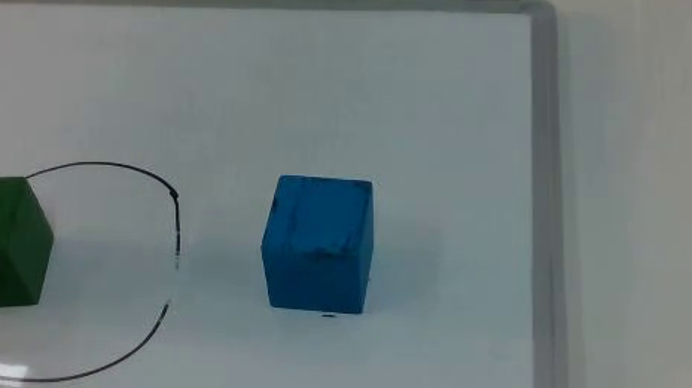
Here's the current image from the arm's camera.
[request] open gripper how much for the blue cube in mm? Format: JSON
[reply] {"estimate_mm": 56}
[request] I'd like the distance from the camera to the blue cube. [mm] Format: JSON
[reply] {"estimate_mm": 429}
